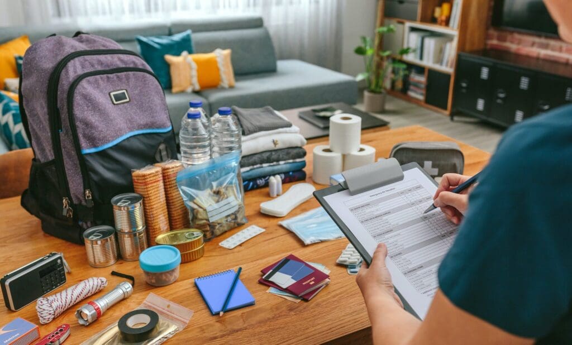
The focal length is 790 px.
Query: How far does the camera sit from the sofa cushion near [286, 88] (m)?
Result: About 3.59 meters.
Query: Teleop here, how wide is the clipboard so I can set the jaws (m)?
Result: About 0.23 meters.
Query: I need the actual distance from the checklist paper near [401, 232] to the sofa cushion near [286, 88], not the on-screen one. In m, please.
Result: About 2.26 meters.
